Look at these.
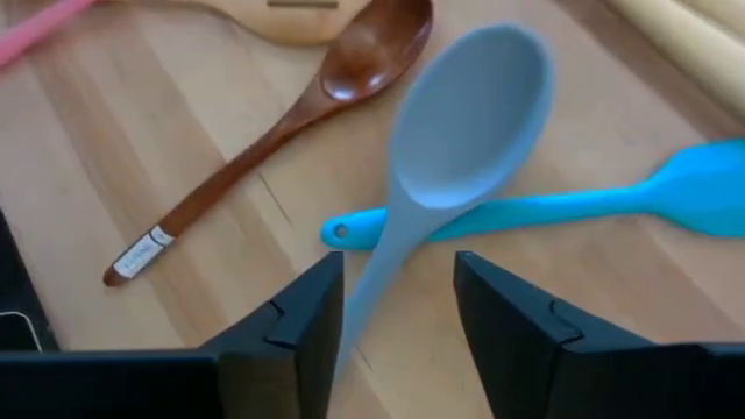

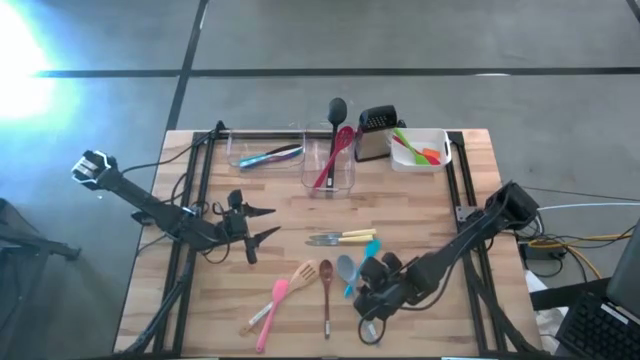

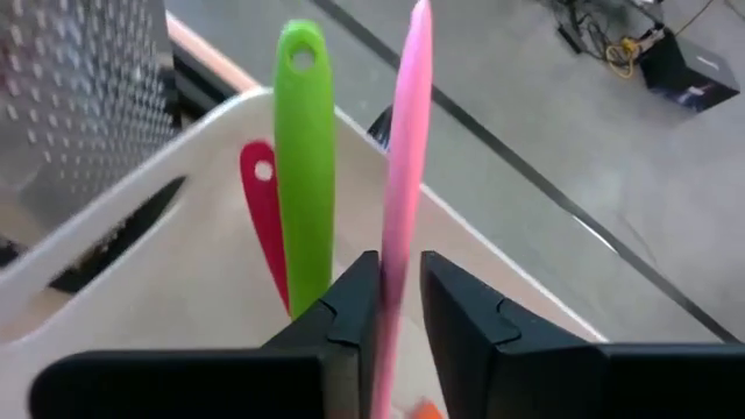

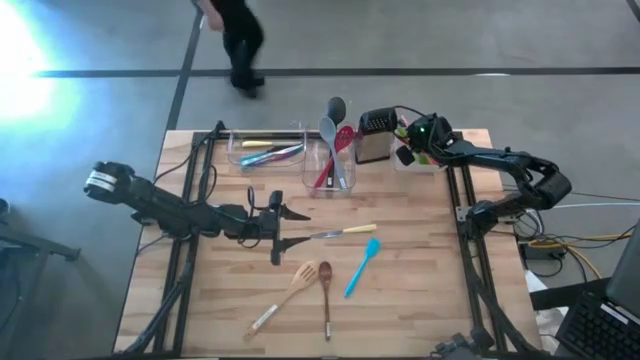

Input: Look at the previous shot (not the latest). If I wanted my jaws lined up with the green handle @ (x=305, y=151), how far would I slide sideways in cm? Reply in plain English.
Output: Roughly 2.9 centimeters left.
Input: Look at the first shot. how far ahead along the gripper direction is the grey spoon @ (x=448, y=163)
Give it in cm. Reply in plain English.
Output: About 5.7 centimeters, forward only.
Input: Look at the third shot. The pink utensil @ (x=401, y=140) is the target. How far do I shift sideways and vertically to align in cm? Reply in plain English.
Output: You'd go 0.3 centimeters left and 3.8 centimeters up.
